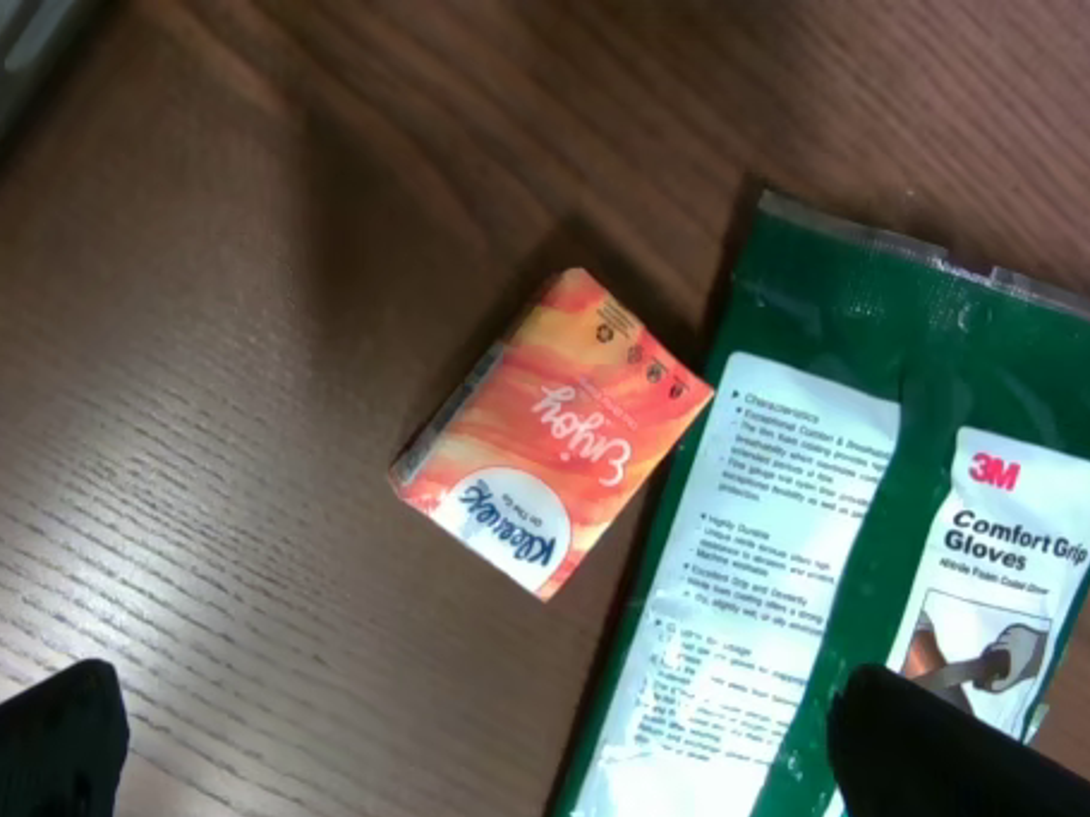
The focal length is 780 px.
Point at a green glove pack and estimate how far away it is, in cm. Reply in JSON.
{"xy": [913, 454], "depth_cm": 21.8}
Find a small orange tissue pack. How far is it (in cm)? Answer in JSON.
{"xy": [547, 439], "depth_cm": 20.2}
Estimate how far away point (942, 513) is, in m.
0.22
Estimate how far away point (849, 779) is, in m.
0.09
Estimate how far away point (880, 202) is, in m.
0.24
